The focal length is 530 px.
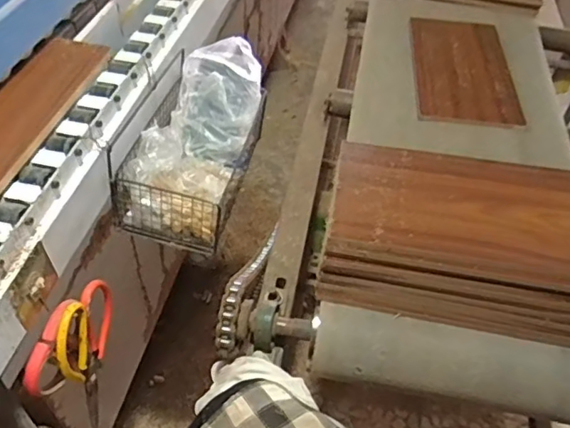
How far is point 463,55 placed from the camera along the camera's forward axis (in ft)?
3.906

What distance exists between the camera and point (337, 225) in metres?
0.650

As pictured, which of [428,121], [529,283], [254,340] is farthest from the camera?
[428,121]

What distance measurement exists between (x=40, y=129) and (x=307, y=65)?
6.796 ft

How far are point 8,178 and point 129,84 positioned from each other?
0.676 feet

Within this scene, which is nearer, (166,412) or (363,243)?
(363,243)

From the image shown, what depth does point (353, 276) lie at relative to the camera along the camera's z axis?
0.665 meters

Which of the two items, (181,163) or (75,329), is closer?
(75,329)

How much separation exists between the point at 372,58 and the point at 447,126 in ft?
0.990

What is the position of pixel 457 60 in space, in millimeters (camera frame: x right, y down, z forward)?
(376, -335, 1176)

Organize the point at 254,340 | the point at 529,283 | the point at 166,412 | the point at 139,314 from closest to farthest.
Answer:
the point at 529,283, the point at 254,340, the point at 139,314, the point at 166,412

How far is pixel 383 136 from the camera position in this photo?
1020 millimetres

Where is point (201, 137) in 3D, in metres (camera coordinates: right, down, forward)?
(-0.114, -0.104, 0.729)

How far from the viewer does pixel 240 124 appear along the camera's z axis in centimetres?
75.3

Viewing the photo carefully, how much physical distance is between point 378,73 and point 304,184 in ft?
1.077

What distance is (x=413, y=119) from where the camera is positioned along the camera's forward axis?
40.77 inches

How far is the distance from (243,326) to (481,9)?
1062mm

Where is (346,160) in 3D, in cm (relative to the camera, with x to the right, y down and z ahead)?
(8.5, -7.4, 74.4)

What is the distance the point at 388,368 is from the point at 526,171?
0.343 m

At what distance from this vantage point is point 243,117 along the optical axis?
755 mm

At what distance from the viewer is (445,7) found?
4.491ft

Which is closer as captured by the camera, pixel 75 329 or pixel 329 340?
pixel 75 329

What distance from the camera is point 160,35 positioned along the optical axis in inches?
28.63
